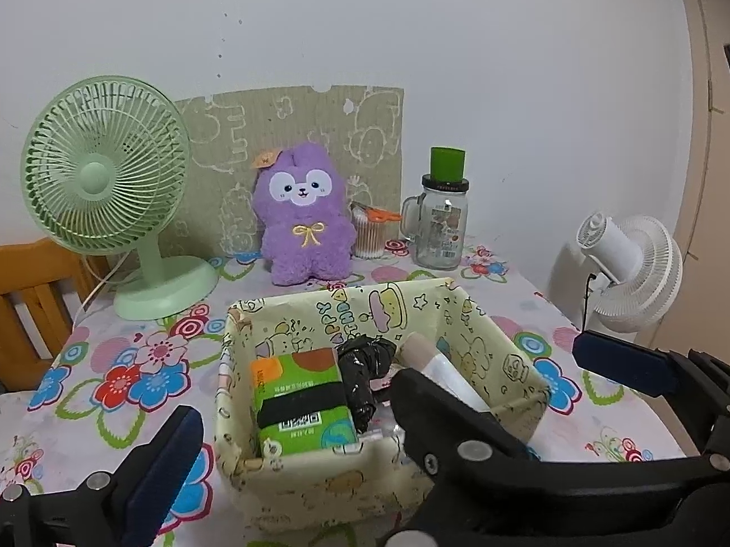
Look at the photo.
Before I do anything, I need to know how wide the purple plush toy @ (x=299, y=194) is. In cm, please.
12.1 cm wide.
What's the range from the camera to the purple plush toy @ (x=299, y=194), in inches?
Roughly 18.6 in from the viewpoint.
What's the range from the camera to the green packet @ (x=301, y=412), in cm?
Depth: 18.8 cm.
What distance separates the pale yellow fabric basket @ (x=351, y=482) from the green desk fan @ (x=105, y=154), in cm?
My estimate is 37.0 cm.
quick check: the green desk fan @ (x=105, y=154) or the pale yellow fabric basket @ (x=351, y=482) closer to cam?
Should be the pale yellow fabric basket.
